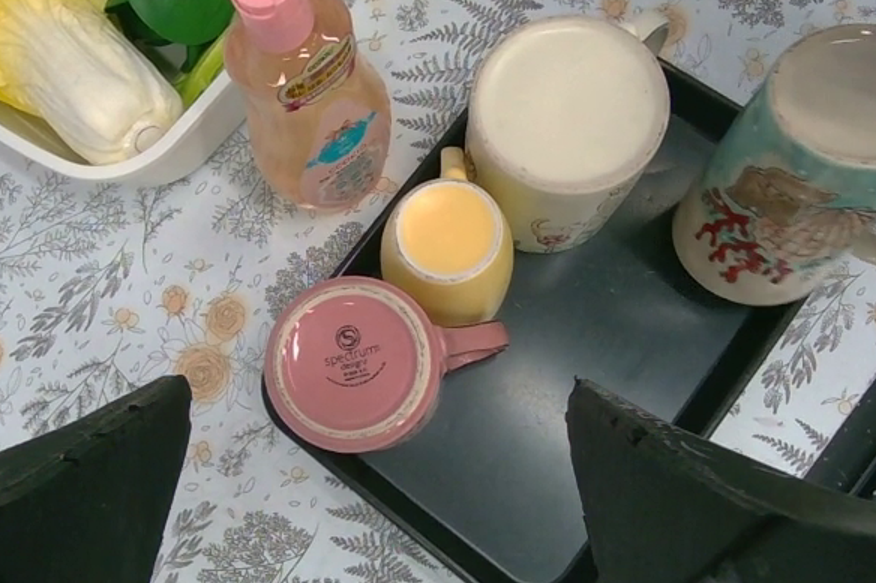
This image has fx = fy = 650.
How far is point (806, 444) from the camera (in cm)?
39.2
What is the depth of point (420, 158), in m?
0.451
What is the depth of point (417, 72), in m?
0.463
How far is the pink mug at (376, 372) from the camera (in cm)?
30.8
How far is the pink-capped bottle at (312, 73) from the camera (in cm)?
31.7
